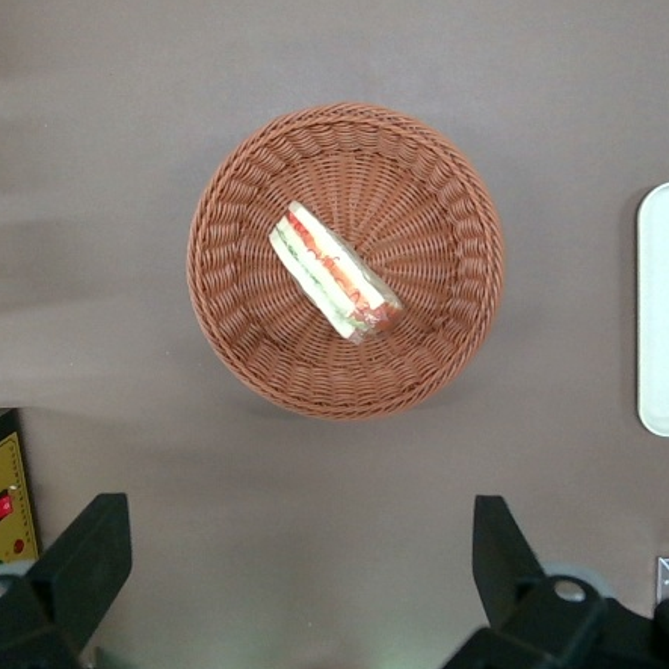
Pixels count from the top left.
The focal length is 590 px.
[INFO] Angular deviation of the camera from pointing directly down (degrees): 13°
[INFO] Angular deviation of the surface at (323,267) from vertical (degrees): 48°
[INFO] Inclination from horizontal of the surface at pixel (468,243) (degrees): 61°
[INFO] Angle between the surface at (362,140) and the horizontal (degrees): 59°
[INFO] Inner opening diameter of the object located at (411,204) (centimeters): 27.4 cm
